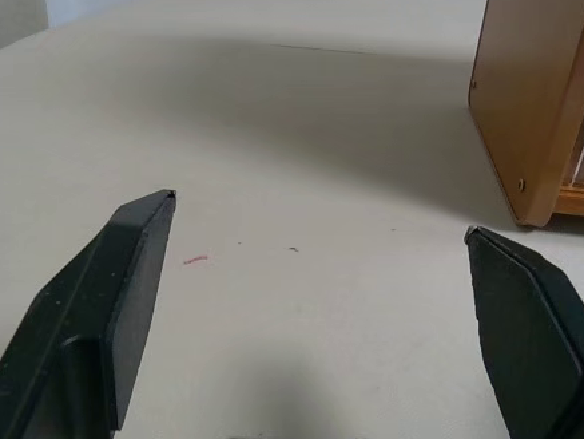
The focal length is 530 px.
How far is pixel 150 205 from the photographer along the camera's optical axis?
0.315 ft

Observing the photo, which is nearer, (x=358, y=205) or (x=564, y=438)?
(x=564, y=438)

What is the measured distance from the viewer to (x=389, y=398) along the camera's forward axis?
6.02 inches

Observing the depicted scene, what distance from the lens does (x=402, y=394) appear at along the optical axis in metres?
0.154

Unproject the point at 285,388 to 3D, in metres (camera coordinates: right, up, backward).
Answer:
(-0.002, -0.048, -0.154)

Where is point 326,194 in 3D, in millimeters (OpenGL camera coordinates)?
(16, 12, -244)

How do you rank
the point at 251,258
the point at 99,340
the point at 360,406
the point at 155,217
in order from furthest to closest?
the point at 251,258, the point at 360,406, the point at 155,217, the point at 99,340

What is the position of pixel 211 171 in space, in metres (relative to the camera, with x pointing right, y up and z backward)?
(-0.039, 0.024, -0.259)

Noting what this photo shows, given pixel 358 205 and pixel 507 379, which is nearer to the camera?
pixel 507 379

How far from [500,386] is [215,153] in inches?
8.17

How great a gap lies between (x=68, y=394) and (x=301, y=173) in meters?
0.198

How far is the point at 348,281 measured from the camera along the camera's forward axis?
0.195 m

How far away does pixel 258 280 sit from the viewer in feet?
0.638

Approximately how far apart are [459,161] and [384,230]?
0.080 meters

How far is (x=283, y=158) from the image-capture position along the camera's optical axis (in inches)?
10.68

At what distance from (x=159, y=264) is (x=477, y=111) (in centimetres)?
26.2

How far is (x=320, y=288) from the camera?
192mm

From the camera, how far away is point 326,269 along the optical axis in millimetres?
201

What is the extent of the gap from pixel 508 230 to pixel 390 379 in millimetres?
100

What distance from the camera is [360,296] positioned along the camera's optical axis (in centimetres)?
18.9

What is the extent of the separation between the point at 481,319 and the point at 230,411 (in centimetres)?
7.7

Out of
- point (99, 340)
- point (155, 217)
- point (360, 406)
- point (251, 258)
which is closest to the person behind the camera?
point (99, 340)

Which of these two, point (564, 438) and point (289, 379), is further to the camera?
point (289, 379)
